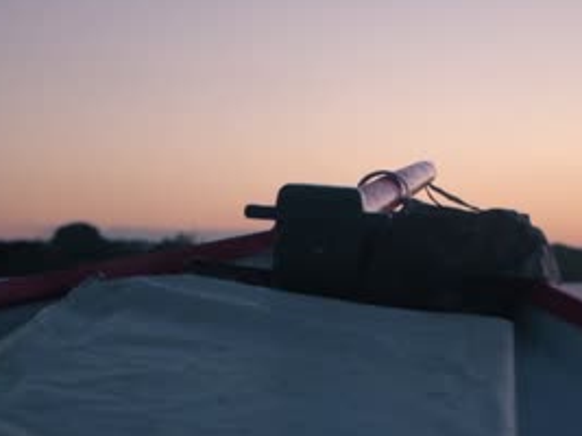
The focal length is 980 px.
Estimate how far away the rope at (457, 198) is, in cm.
491.4
